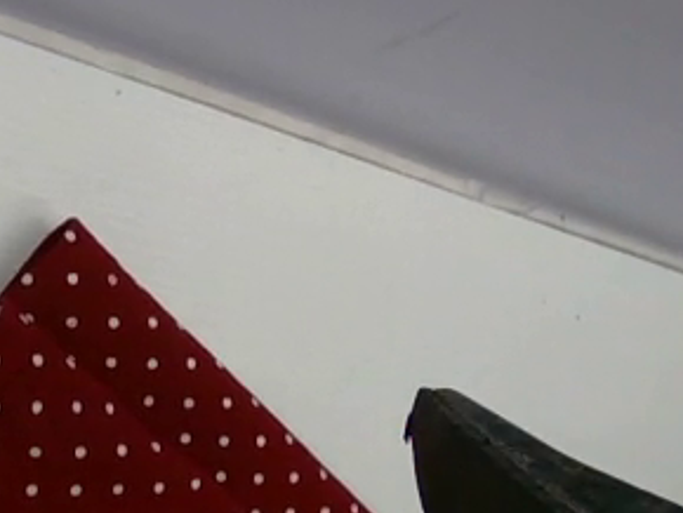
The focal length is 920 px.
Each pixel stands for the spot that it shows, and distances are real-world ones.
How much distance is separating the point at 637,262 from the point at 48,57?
0.986ft

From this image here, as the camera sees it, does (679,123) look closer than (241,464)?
No

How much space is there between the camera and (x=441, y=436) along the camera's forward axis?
0.139 m

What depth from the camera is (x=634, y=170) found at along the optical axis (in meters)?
0.378

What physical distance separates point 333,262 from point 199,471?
3.81 inches

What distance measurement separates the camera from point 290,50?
0.290 metres

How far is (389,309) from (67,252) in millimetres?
135

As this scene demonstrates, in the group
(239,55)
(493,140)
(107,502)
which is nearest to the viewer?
(107,502)

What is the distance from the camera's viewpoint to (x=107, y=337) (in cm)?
25.3

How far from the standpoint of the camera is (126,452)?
0.814ft

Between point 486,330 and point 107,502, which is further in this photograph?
point 486,330

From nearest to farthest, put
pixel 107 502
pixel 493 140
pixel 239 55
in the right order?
1. pixel 107 502
2. pixel 239 55
3. pixel 493 140

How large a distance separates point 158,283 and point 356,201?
0.091 meters

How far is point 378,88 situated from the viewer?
0.313 m

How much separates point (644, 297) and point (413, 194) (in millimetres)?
155

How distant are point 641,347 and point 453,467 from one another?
34.1 cm

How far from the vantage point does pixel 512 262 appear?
395mm

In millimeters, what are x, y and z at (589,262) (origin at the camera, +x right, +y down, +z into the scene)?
(109, 3, 432)

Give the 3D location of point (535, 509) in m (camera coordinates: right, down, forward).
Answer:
(0.020, 0.027, 0.101)

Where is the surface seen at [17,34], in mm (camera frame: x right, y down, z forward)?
(-95, -66, 262)

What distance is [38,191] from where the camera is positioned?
0.258 metres

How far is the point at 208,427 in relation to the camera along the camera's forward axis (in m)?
0.268

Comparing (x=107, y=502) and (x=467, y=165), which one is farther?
(x=467, y=165)
